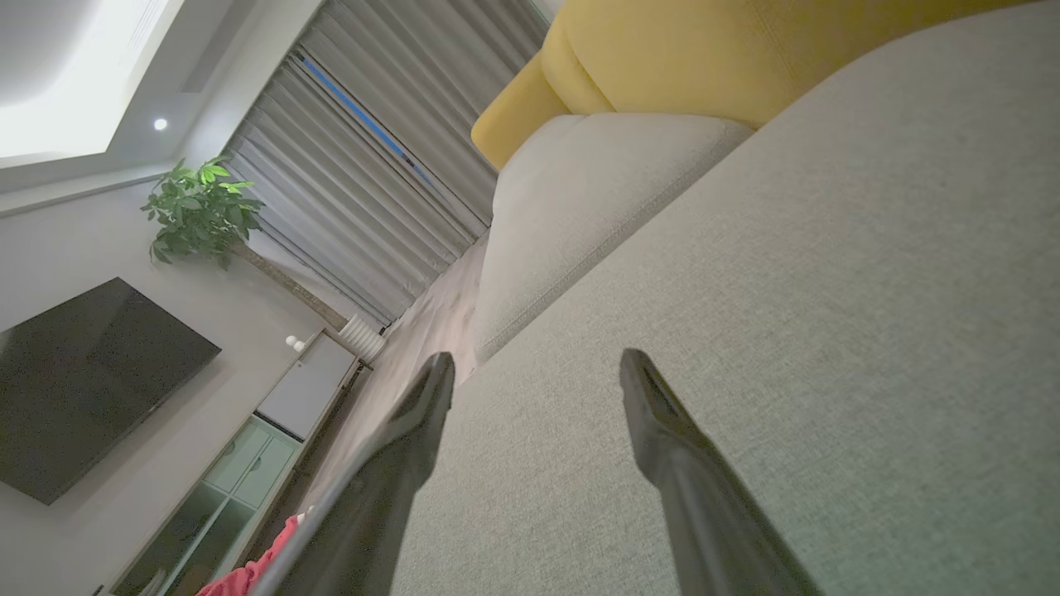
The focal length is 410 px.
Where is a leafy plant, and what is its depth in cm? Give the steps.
Position in the image: (203, 212)
Edges: (200, 256), (204, 163)
Span in the image = √((204 − 200)² + (256 − 163)²) = 93 px
Real span ≈ 68.5 cm
Distance = focal length × real span / span in the image = 410 × 68.5 / 93 = 302.0 cm
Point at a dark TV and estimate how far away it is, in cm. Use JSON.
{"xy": [82, 389], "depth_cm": 191.1}
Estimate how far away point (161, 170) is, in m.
3.197
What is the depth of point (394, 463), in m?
0.076
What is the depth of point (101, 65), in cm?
219.3
